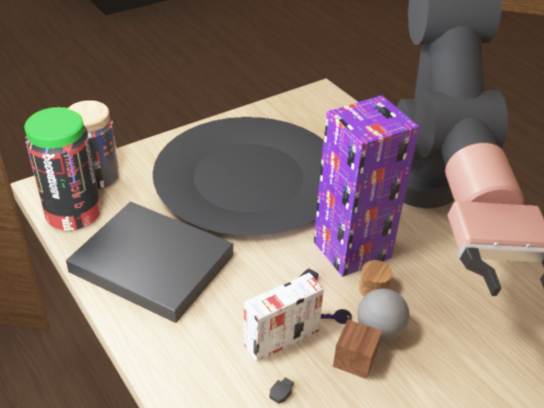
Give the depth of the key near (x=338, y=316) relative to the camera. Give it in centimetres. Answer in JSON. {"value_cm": 78.8}
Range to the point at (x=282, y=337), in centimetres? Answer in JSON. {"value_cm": 73.7}
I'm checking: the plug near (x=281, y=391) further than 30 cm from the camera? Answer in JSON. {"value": true}
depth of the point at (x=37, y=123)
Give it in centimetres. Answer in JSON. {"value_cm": 81.1}
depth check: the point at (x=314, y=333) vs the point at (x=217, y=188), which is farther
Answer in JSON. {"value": "point at (x=217, y=188)"}
